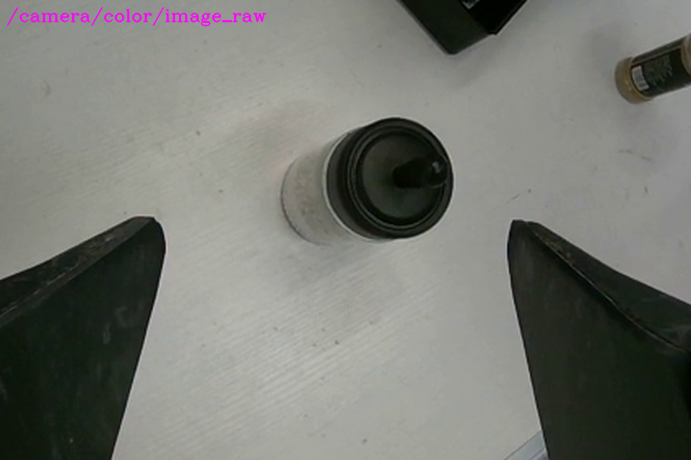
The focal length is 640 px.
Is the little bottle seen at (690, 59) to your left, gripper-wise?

No.

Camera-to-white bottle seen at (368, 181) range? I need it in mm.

313 mm.

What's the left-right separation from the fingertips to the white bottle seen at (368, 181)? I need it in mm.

Right: 11 mm.

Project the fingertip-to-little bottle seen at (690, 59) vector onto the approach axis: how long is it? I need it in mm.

269 mm.

